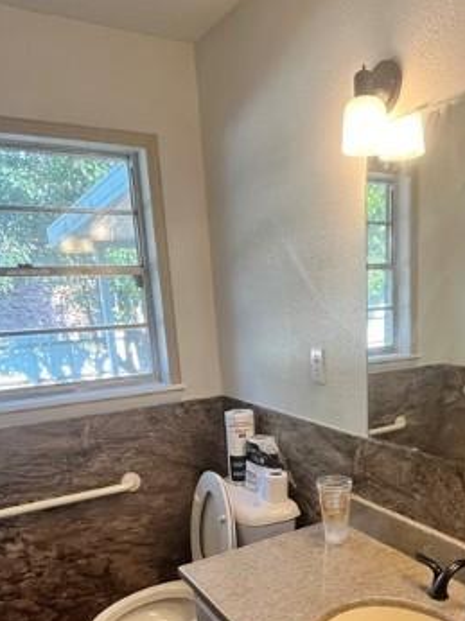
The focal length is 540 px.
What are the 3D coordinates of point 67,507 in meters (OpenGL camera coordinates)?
(-0.65, -0.79, -2.10)

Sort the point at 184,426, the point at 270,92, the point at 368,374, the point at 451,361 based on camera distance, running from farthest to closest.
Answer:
the point at 184,426
the point at 270,92
the point at 368,374
the point at 451,361

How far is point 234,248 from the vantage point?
2221 millimetres

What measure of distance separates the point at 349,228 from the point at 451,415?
618mm

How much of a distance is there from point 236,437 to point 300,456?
0.31m

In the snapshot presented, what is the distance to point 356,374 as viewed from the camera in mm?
1565

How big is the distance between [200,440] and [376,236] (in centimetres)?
125

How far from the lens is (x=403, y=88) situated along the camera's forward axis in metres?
1.43

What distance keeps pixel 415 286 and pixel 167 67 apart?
145cm

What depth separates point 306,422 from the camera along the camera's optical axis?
5.89 ft

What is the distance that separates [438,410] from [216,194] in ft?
4.50

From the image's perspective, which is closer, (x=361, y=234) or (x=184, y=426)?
(x=361, y=234)

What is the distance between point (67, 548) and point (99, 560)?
143 millimetres

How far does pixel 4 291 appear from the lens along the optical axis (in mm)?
2195

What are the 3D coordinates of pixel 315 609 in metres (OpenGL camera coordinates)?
(0.19, -0.69, -1.10)

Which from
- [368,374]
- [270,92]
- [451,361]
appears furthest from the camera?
[270,92]

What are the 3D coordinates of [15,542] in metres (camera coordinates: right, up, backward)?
(-0.82, -0.89, -2.02)

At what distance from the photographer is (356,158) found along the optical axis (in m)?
1.57

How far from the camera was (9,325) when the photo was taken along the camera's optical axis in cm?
219

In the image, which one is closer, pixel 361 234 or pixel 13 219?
pixel 361 234

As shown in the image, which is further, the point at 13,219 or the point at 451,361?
the point at 13,219

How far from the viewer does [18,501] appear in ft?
6.66

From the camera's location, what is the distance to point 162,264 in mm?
2338
